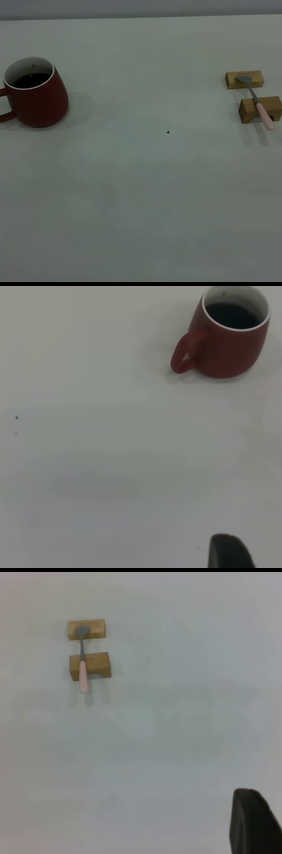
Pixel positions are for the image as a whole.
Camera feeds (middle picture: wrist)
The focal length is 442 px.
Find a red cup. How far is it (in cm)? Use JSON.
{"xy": [225, 344], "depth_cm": 51.7}
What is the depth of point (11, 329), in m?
0.618
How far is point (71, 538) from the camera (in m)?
0.489
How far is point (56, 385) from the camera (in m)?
0.578
